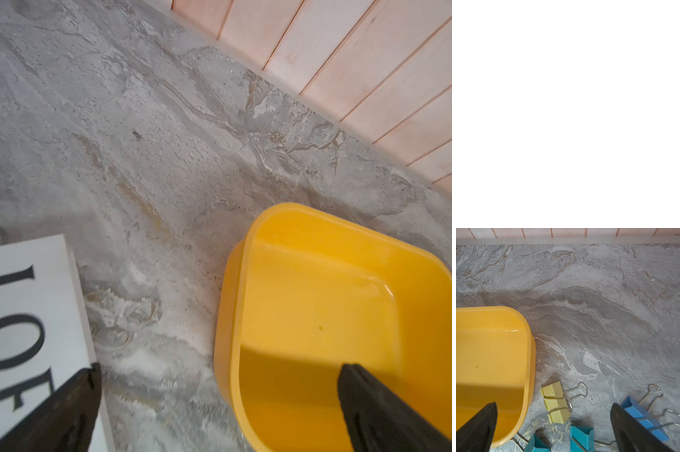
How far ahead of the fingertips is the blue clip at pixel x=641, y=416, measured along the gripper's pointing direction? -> Close to 4.2 cm.
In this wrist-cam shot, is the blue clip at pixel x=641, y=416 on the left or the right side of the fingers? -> Right, no doubt.
